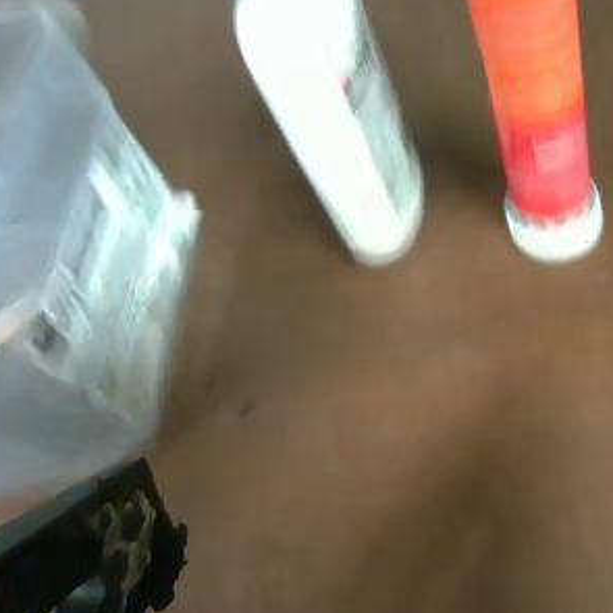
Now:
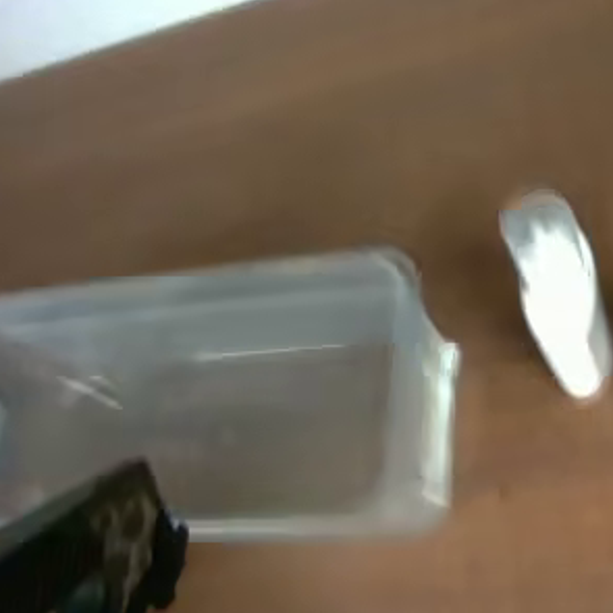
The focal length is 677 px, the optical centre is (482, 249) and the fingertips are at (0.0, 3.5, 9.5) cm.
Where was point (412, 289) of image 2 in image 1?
[73, 41]
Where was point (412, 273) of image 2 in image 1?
[83, 31]
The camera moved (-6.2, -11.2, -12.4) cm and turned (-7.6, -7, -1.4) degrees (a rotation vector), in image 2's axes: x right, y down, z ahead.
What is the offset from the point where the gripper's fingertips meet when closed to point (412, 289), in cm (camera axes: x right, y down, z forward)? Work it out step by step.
In image 1: (73, 41)
Lens distortion: small
Without the rotation = (73, 41) rotated by (7.6, 7, 1.4) degrees = (168, -54)
Shift in y = -54 - 289 = -343 px
Pixels from centre = -54 - 249 = -303 px
Depth = (focal length × move down - pixels from centre × move ahead) / shift = (677 × (-11.2) - (-303) × (-12.4)) / (-343) = (-7582.4 - 3757.2) / (-343) = -11339.6 / (-343) = 33.1 cm
Right of the camera = (x - centre x) × depth / focal length = (412 - 482) × 33.1 / 677 = -3.4 cm
Down from the camera = (y - centre y) × depth / focal length = (289 - 249) × 33.1 / 677 = 2.0 cm
From the fingertips = (right, down, depth) - fingertips = (-3.4, 2.0, 33.1) - (0.0, 3.5, 9.5) = (-3.4, -1.5, 23.6) cm
Between the fingers? no
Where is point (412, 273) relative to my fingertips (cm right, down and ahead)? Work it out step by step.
In image 1: (83, 31)
Lens distortion: small
Without the rotation = (83, 31) rotated by (7.6, 7, 1.4) degrees = (176, -65)
Shift in y = -65 - 273 = -338 px
Pixels from centre = -65 - 249 = -314 px
Depth = (focal length × move down - pixels from centre × move ahead) / shift = (677 × (-11.2) - (-314) × (-12.4)) / (-338) = (-7582.4 - 3893.6) / (-338) = -11476 / (-338) = 34.0 cm
Right of the camera = (x - centre x) × depth / focal length = (412 - 482) × 34.0 / 677 = -3.5 cm
Down from the camera = (y - centre y) × depth / focal length = (273 - 249) × 34.0 / 677 = 1.2 cm
From the fingertips = (right, down, depth) - fingertips = (-3.5, 1.2, 34.0) - (0.0, 3.5, 9.5) = (-3.5, -2.3, 24.5) cm
Between the fingers? no
